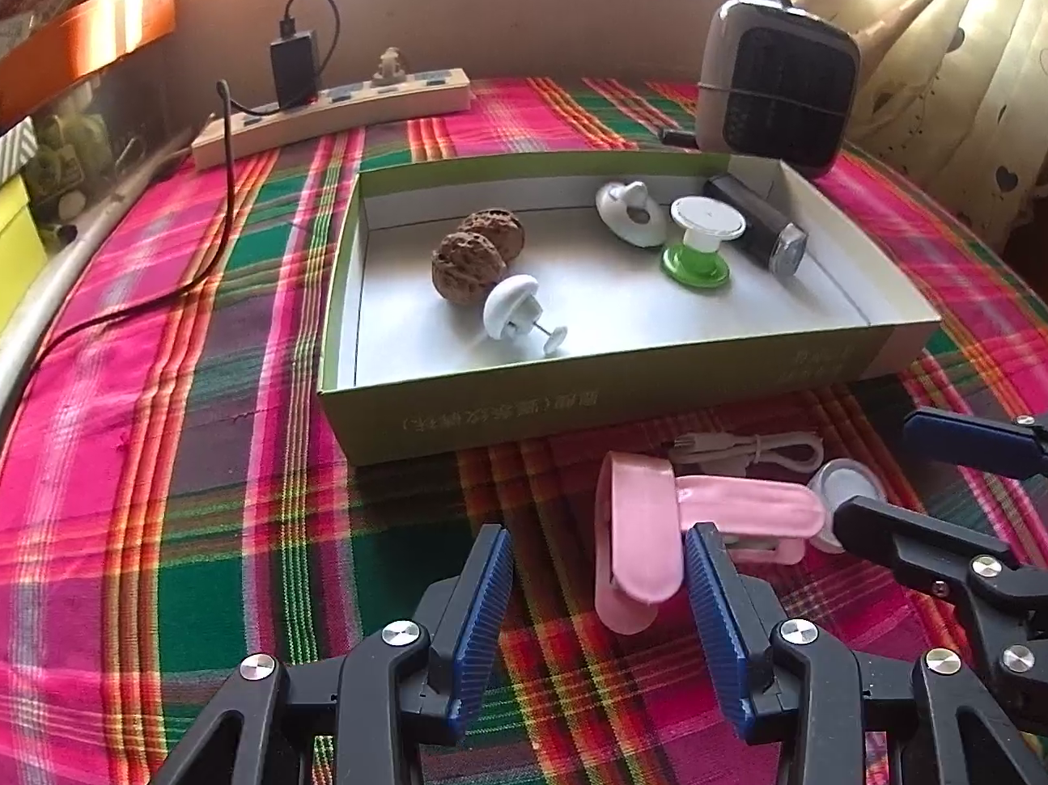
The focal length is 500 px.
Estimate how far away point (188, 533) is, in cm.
12.0
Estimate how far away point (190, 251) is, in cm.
20.8
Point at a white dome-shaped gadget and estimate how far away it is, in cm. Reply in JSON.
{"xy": [513, 310], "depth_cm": 16.8}
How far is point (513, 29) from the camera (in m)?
0.445
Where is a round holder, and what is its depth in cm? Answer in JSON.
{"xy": [710, 223], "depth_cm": 19.9}
